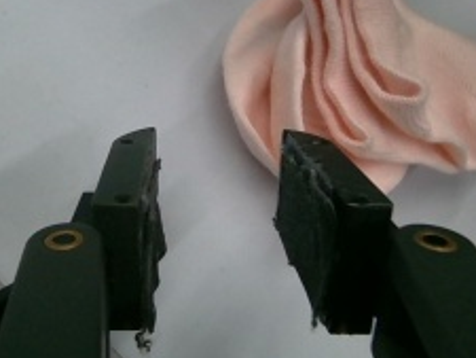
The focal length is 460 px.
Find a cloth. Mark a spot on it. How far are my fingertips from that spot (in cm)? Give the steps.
Where the fingertips would meet: at (213, 168), depth ≈ 11.2 cm
Cloth: at (345, 70), depth ≈ 13.7 cm
Forward = object depth - fingertip depth = 13.7 - 11.2 = 2.5 cm
Right of the fingertips ≈ 4.2 cm
Down from the fingertips ≈ -2.9 cm
Total distance = √(forward² + right² + down²) = √(2.5² + 4.2² + (-2.9)²) = 5.7 cm
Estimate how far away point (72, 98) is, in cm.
14.1
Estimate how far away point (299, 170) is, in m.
0.093
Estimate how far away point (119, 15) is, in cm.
16.1
